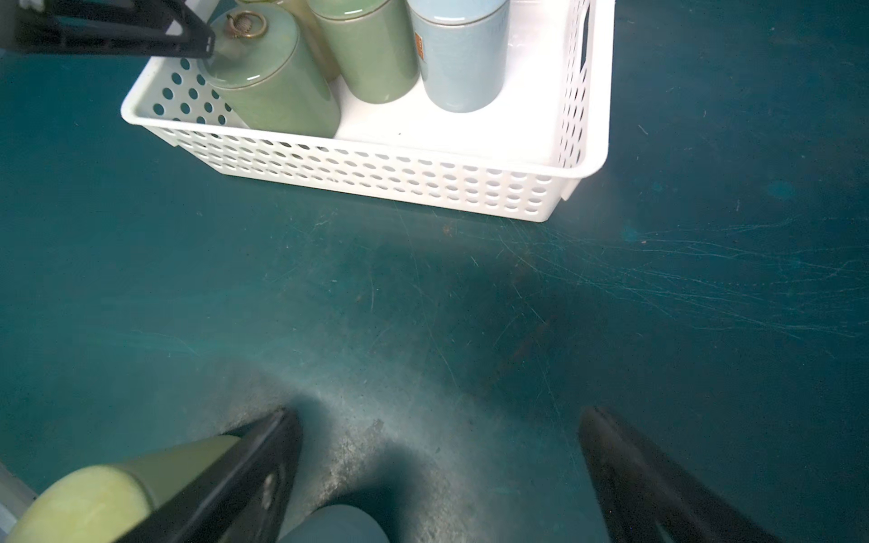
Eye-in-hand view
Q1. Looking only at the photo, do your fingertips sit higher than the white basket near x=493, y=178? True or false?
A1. False.

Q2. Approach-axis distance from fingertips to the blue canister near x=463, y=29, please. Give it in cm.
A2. 20.2 centimeters.

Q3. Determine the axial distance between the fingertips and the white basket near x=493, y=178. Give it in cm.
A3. 14.0 centimeters.

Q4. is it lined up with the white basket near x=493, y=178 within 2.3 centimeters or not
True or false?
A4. False.

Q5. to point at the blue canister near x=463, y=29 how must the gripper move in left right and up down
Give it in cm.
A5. Right 1.9 centimeters, up 12.9 centimeters.

